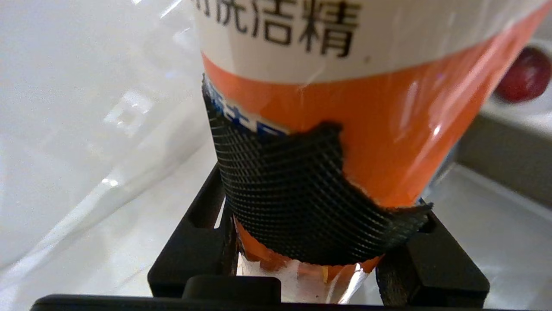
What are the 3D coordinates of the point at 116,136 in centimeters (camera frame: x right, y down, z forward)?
(-19.8, -2.8, 34.6)

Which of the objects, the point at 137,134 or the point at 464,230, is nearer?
the point at 137,134

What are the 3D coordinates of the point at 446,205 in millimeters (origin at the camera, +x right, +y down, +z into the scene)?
(391, 106, 642)

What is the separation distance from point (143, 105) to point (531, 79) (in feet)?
1.85

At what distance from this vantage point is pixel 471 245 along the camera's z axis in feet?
1.90

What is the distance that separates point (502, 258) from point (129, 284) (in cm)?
67.7

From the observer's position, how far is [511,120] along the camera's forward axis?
465 millimetres

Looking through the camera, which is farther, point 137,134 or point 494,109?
point 494,109

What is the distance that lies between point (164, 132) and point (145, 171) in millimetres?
58

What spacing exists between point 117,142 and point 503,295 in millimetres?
701

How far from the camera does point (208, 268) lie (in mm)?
76

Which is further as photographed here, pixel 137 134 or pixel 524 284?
pixel 524 284

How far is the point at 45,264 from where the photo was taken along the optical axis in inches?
13.64

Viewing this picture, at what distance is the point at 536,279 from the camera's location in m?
0.51

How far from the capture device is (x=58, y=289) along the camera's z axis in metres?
0.36

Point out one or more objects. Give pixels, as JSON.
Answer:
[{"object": "black mesh strip", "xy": [293, 203]}, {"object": "orange dish-soap bottle", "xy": [366, 120]}]

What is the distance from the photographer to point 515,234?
553mm

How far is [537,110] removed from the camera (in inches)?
17.53
